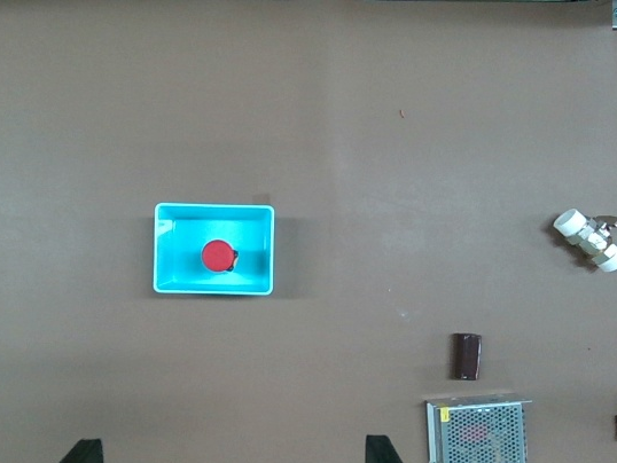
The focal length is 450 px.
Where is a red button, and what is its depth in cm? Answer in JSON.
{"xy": [219, 257], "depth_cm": 52.1}
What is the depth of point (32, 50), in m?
0.594
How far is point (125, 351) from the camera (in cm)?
60.2
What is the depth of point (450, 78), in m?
0.603
